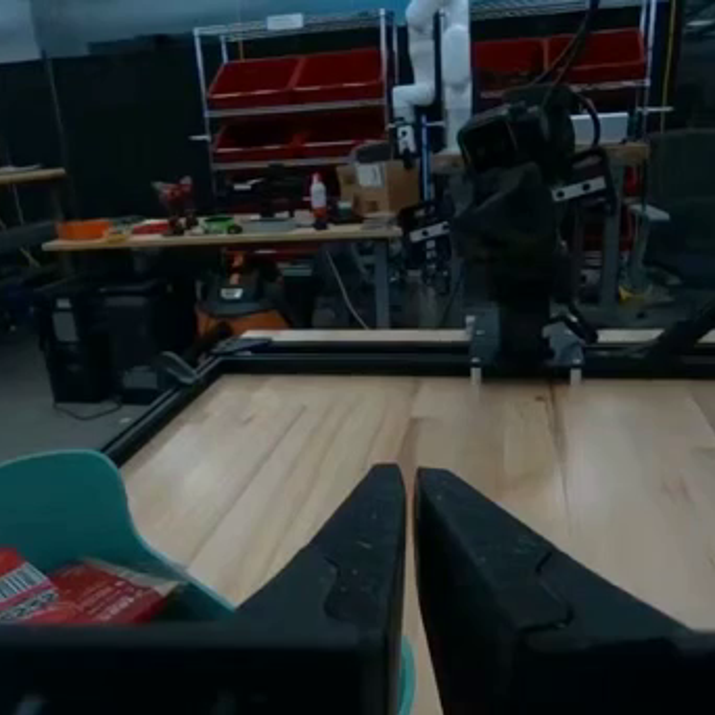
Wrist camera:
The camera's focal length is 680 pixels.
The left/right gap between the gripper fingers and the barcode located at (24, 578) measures 15.0 cm to the left.
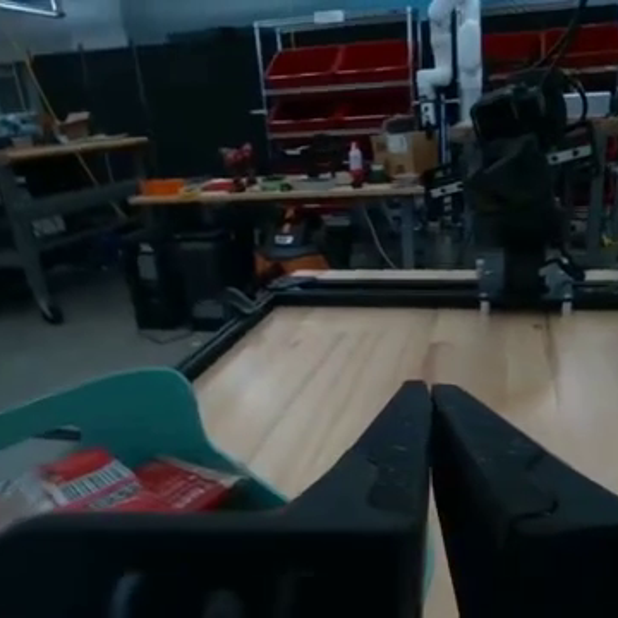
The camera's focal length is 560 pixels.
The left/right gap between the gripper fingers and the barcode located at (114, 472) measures 15.0 cm to the left.
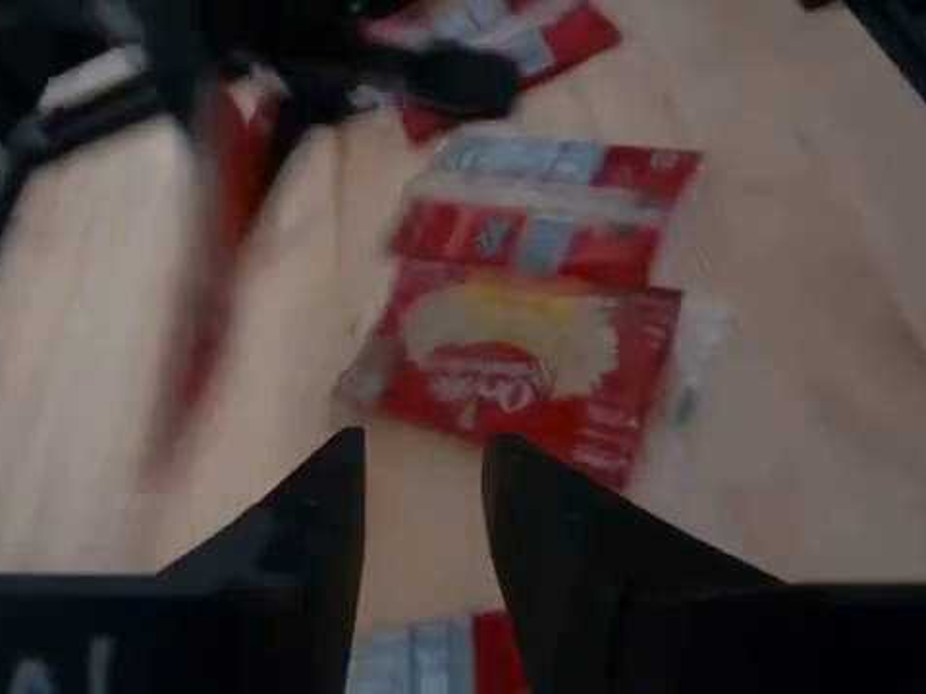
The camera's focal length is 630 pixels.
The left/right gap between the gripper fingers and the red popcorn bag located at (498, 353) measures 5.0 cm to the right.
